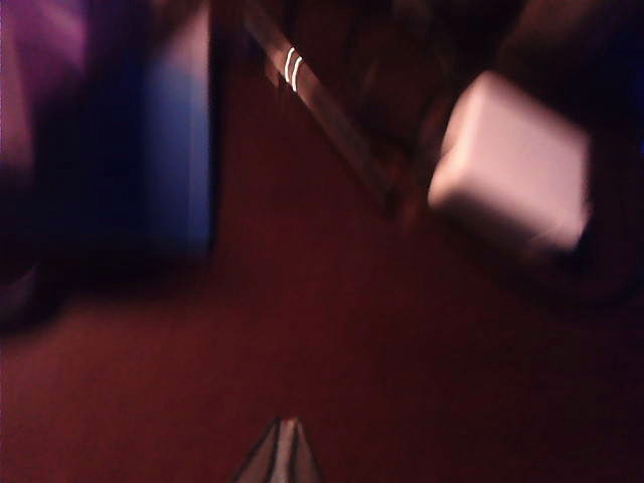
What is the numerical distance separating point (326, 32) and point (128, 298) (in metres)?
0.19

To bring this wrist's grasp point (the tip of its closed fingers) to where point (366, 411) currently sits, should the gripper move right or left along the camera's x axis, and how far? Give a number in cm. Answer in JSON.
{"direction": "right", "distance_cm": 2.4}

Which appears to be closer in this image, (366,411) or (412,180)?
(366,411)

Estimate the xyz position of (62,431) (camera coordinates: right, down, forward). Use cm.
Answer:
(-8.5, 6.0, 14.6)

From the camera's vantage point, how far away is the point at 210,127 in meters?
0.21

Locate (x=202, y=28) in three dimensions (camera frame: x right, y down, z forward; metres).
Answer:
(-0.062, -0.103, 0.222)

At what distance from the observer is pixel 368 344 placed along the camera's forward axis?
19.5cm

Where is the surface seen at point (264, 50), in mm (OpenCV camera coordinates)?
(-36, -103, 245)

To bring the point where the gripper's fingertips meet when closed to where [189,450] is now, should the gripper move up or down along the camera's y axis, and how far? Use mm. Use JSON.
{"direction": "down", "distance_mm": 33}

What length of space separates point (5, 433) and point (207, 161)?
0.12m

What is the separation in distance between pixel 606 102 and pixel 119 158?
342mm

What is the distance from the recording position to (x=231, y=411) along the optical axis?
166 mm

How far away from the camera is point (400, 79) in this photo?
274 mm

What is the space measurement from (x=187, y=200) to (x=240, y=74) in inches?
3.26

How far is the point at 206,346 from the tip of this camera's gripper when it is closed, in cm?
8.5

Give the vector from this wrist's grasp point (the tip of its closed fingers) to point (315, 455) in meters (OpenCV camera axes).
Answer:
(0.004, 0.040, 0.074)

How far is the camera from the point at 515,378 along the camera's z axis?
213mm

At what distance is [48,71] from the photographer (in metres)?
0.14

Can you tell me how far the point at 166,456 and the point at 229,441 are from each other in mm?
21

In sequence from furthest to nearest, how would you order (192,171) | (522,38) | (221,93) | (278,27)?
(522,38) → (278,27) → (221,93) → (192,171)

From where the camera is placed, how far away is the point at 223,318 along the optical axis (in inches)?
7.02

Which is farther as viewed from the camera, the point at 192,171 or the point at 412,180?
the point at 412,180

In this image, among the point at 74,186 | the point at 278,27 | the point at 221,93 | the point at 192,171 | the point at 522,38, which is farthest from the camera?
the point at 522,38

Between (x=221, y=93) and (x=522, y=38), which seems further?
(x=522, y=38)

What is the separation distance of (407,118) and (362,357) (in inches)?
5.60

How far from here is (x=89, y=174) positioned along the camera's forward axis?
174 mm

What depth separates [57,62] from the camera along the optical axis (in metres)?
0.14
